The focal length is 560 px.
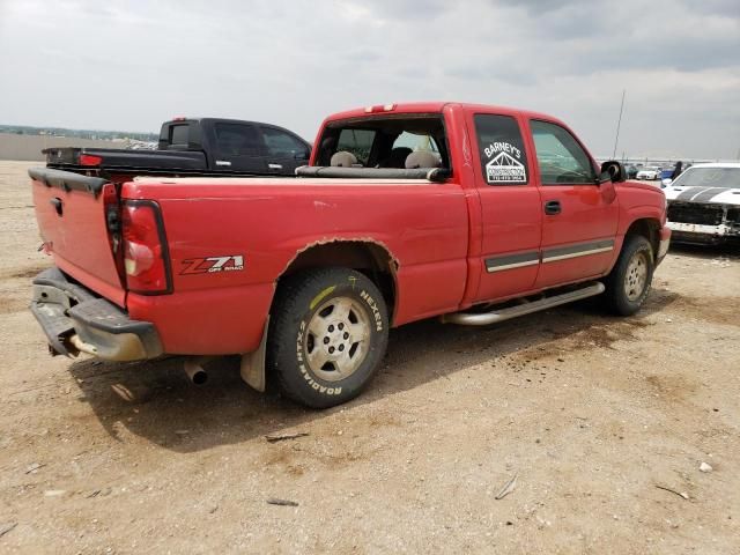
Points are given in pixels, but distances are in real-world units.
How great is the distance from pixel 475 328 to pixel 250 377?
2.52 meters

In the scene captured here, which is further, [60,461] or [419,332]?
[419,332]

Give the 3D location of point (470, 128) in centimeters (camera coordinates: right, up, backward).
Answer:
(71, 105, -400)

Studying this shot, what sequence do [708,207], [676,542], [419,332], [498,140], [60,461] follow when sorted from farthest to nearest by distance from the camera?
[708,207] → [419,332] → [498,140] → [60,461] → [676,542]

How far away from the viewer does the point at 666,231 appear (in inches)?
234

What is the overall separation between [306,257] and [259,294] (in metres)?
0.47

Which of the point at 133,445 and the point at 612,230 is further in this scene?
the point at 612,230

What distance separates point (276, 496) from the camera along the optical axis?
2.61 metres

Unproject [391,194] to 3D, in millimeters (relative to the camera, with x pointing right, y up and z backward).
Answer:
(132, 511, -3484)

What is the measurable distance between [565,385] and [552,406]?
15.3 inches

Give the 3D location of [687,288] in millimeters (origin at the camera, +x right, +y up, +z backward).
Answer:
(4019, -139, -7145)

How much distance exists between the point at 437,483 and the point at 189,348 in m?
1.40

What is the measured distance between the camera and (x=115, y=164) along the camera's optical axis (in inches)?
247

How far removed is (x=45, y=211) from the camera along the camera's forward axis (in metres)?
3.66

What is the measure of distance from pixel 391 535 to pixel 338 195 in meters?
1.80

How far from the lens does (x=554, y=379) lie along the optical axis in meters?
4.00

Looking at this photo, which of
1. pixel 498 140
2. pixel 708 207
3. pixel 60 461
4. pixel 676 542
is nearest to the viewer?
pixel 676 542

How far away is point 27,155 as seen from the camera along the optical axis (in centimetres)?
3647

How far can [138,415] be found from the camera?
334cm

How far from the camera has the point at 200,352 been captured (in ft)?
9.55

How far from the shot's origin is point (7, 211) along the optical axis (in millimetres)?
11781

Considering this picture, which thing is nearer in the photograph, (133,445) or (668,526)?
(668,526)

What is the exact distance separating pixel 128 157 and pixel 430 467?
5.88 meters
